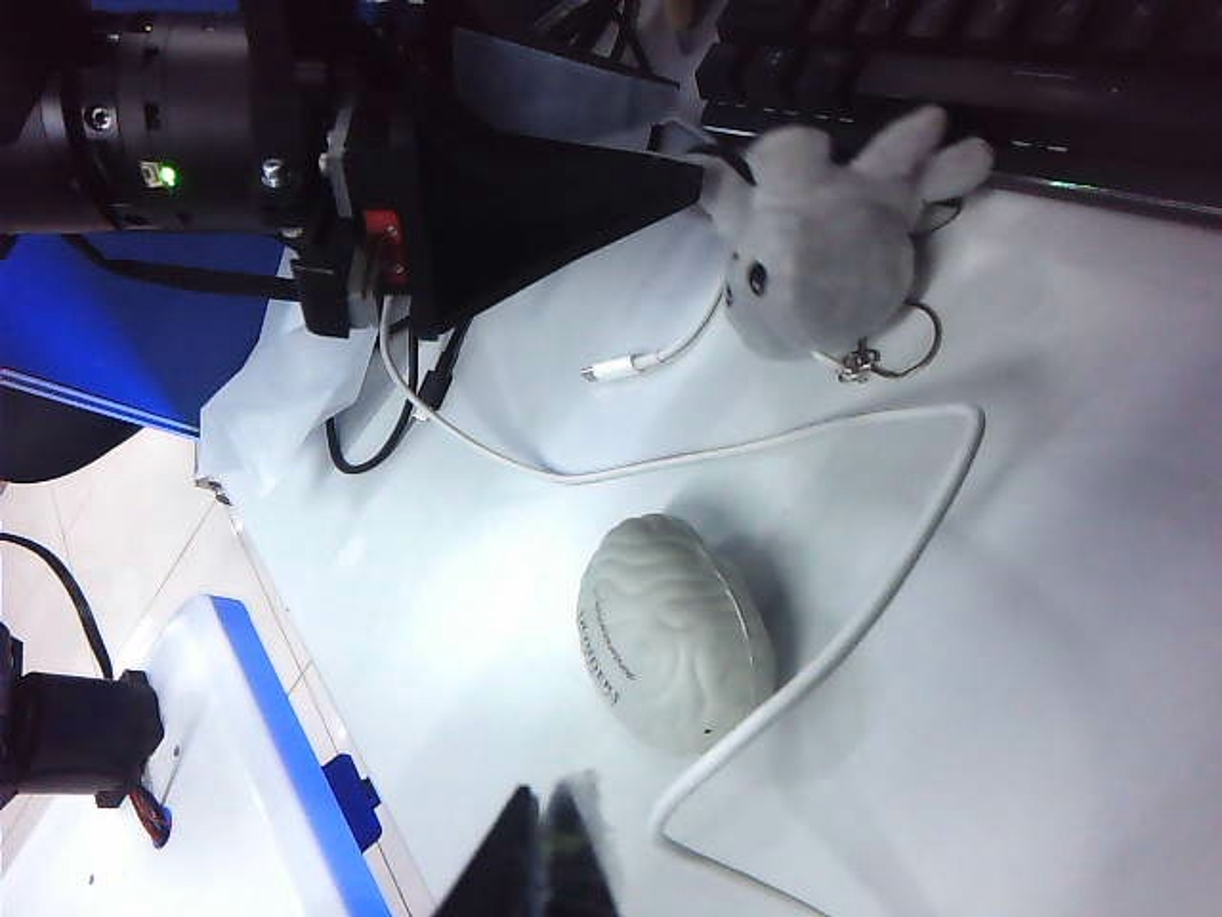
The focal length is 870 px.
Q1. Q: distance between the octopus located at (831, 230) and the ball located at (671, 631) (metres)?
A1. 0.121

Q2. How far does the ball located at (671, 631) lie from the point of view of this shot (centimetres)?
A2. 24.1

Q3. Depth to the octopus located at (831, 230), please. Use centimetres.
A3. 24.3

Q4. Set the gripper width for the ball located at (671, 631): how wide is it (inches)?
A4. 2.6

